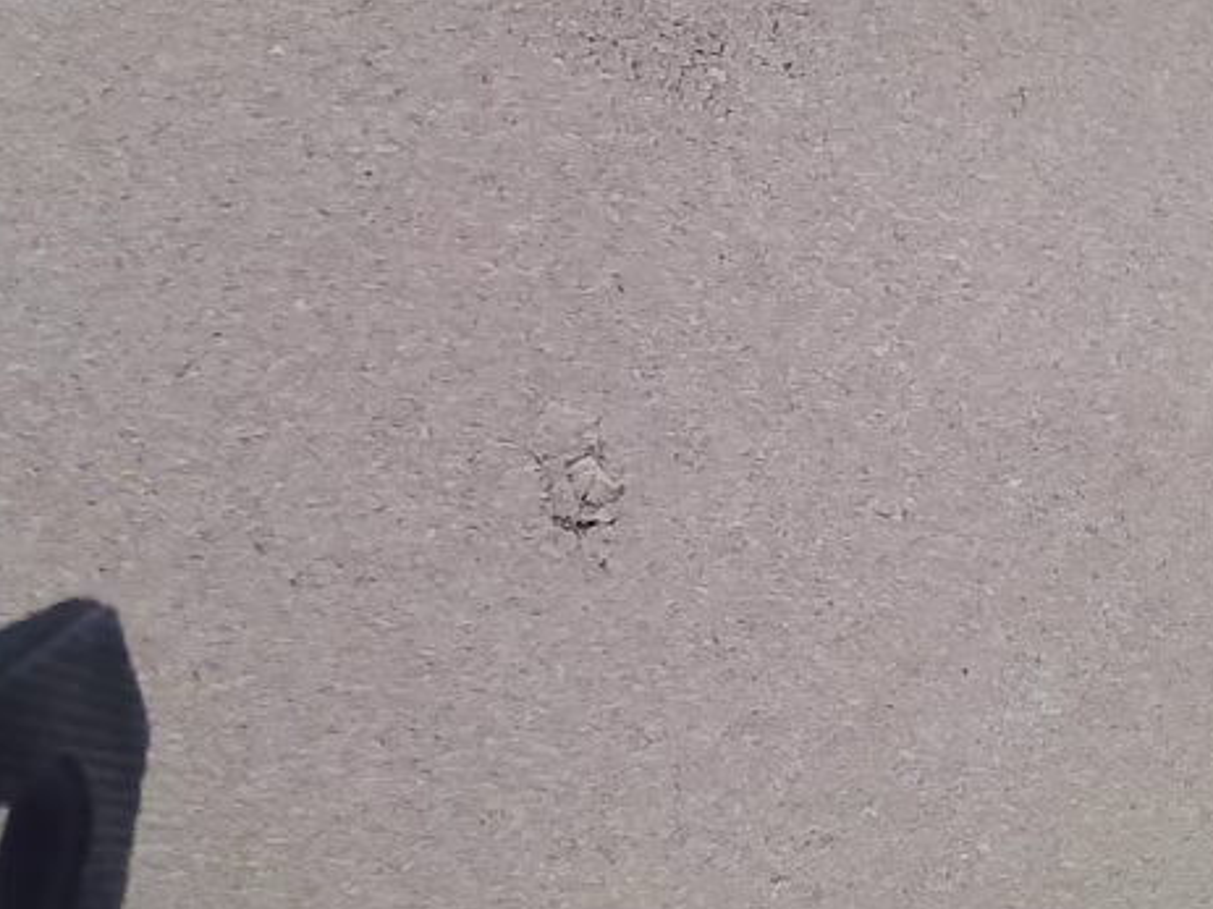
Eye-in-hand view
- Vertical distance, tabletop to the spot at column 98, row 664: 112 millimeters
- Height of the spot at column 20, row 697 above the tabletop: 123 millimeters
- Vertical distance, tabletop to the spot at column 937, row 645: 0 millimeters
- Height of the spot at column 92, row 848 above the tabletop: 115 millimeters
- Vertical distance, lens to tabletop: 212 millimeters
